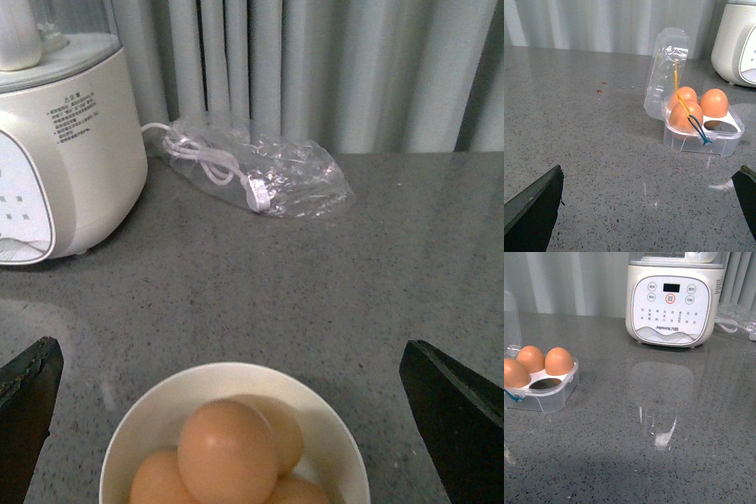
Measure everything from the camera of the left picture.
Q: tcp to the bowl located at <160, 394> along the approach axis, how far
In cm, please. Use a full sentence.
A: The gripper's remaining advance to be level with the bowl located at <160, 394> is 8.2 centimetres.
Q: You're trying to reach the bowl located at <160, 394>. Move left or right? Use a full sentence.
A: To center on the bowl located at <160, 394>, the arm must translate left.
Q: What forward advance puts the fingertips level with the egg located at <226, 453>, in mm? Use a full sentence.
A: Depth-wise, along the approach, the egg located at <226, 453> lies in front of the fingers by 27 millimetres.
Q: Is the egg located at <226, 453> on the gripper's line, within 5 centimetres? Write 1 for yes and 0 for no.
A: 0
